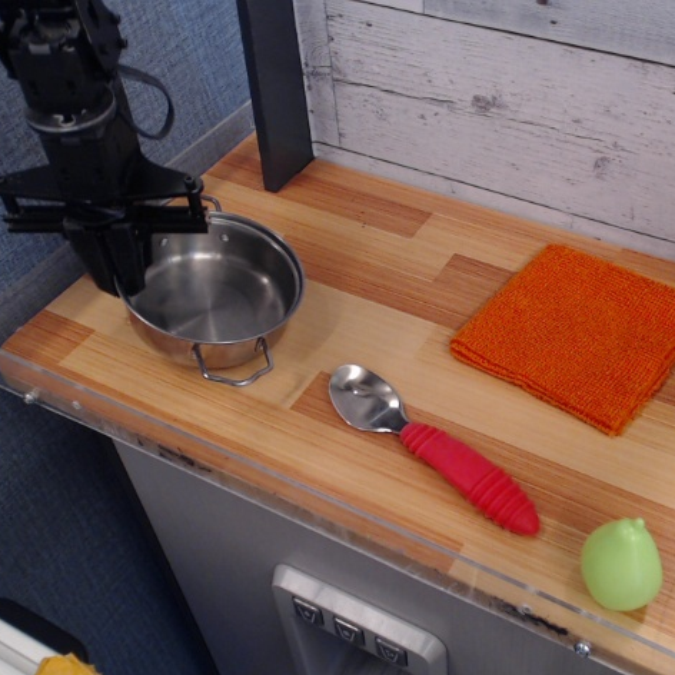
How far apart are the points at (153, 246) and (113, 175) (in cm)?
6.6
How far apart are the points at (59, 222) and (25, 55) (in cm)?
9.2
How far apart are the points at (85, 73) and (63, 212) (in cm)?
8.6
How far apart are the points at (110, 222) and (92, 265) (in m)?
0.027
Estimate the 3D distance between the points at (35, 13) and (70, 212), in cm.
11.6
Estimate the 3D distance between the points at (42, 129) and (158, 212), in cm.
7.4
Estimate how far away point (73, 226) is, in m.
0.433
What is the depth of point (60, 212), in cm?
44.2
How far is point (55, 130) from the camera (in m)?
0.383
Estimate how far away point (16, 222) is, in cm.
44.1
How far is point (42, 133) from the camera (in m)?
0.387
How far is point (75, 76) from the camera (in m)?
0.374
